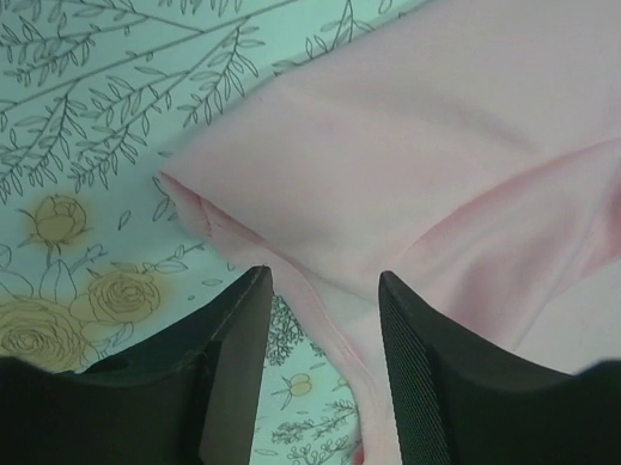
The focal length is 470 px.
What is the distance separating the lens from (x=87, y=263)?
0.179 metres

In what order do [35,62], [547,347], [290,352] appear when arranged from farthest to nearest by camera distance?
1. [547,347]
2. [290,352]
3. [35,62]

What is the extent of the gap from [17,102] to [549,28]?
0.622 ft

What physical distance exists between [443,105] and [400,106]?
18mm

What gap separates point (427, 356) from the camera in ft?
0.261

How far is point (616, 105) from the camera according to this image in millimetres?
198

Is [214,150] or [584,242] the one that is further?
[584,242]

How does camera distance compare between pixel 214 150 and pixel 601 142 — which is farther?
pixel 601 142

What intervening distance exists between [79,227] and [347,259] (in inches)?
4.17

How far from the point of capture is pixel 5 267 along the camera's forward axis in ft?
0.568

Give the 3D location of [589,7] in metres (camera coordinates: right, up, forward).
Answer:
(0.108, 0.087, 0.174)

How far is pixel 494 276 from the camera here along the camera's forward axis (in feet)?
0.745

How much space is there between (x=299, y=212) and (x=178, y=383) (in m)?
0.129

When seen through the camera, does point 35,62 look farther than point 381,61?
No

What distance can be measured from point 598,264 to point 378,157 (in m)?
0.148

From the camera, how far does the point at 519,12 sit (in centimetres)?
16.9

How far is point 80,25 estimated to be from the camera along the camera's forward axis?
141 mm

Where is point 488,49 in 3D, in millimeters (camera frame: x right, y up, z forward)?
(67, 69, 173)

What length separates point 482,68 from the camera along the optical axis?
176mm

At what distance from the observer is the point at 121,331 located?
0.197m

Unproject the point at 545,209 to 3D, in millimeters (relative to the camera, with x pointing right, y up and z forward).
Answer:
(111, 11, 217)

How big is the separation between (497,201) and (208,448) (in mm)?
173

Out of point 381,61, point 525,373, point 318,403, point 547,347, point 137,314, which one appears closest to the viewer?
point 525,373
